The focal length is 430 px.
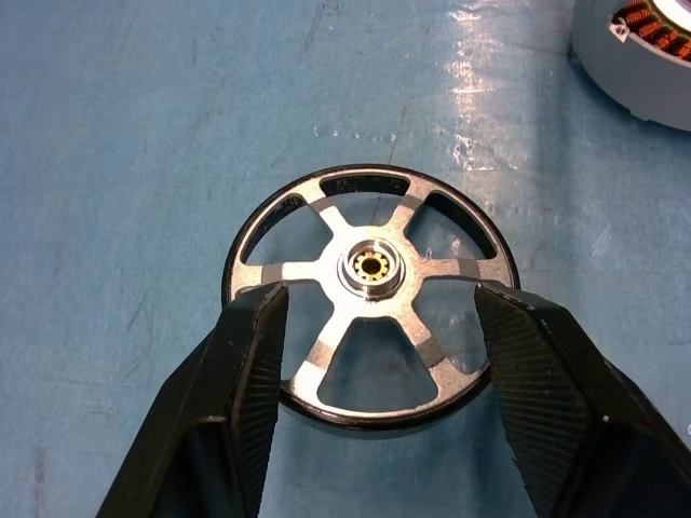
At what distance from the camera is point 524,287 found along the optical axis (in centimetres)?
13.3

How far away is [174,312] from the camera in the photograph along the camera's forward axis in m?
0.157

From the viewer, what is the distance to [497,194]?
0.144 metres

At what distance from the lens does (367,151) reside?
0.162 m

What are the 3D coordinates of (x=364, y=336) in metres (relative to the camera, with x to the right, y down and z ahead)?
(0.007, 0.024, 0.137)

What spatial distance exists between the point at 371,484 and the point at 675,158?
0.460 ft

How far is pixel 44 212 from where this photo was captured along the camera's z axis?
0.191 meters

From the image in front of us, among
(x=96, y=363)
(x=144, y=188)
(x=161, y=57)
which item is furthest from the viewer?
(x=161, y=57)

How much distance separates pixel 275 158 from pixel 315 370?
0.096 metres

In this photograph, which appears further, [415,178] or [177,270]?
[177,270]

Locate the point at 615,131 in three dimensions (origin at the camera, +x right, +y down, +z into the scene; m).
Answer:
(0.092, -0.045, 0.142)

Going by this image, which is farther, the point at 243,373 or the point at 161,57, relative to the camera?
the point at 161,57

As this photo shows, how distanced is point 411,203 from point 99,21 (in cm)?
21.7

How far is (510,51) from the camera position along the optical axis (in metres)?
0.161

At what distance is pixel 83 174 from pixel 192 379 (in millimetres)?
169

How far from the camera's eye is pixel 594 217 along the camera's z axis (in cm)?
13.5

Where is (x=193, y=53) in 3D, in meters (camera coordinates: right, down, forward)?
(-0.072, -0.101, 0.202)

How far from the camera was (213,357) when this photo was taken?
7.0 centimetres

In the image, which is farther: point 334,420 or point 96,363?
point 96,363

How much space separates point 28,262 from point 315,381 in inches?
6.02

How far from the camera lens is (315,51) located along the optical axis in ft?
0.604

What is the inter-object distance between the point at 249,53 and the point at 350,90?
0.056m

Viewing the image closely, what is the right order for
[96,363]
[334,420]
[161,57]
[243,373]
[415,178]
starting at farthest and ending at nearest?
[161,57] → [96,363] → [415,178] → [334,420] → [243,373]
